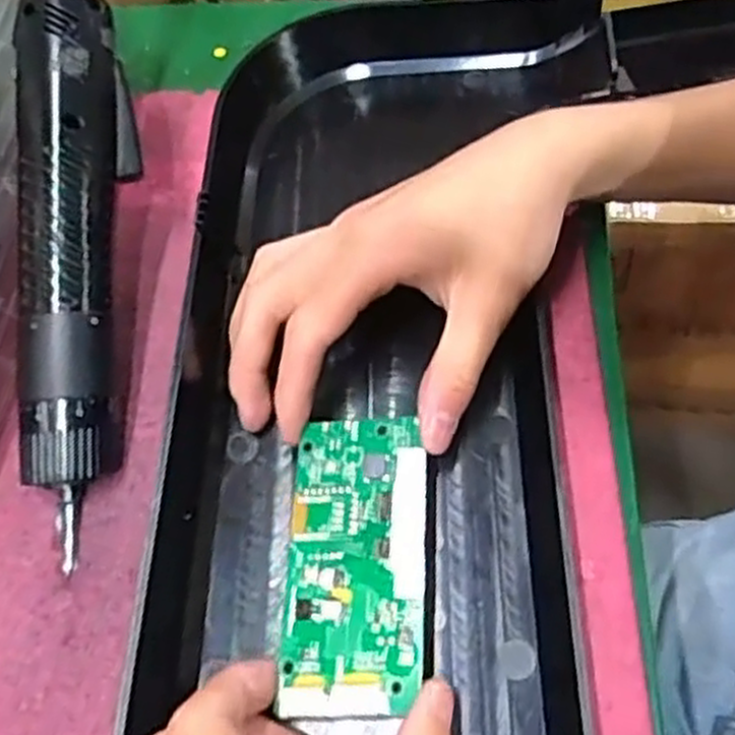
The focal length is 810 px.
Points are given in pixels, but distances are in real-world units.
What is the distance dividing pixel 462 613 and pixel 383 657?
3.3cm

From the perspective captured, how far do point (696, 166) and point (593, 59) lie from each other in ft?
0.33

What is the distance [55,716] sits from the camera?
31.7 cm

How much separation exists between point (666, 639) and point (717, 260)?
32.7cm

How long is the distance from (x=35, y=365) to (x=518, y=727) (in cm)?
21.4

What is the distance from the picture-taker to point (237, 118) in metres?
0.38

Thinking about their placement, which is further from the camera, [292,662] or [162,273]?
[162,273]

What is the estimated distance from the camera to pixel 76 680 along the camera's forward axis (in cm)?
32.1

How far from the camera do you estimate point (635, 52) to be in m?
0.73

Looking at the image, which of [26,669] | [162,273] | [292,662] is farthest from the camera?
[162,273]

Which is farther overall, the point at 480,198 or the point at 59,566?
the point at 59,566

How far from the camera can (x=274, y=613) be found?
0.31 m

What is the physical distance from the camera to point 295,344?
30.4cm

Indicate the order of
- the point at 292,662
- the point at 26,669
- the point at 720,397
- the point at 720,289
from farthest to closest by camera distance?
the point at 720,397, the point at 720,289, the point at 26,669, the point at 292,662

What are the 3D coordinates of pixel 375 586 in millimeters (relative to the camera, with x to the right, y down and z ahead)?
(5, 71, 296)

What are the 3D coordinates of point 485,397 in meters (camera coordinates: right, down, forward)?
(0.049, 0.010, 0.329)

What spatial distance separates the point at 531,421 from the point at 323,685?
0.382 feet

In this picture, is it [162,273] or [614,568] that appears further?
[162,273]

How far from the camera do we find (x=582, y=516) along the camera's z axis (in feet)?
1.02

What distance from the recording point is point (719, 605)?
0.45 meters

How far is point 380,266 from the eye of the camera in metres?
0.29

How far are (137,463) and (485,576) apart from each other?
0.14 metres

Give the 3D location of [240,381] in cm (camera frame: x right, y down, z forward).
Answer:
(-4.7, 0.3, 32.9)
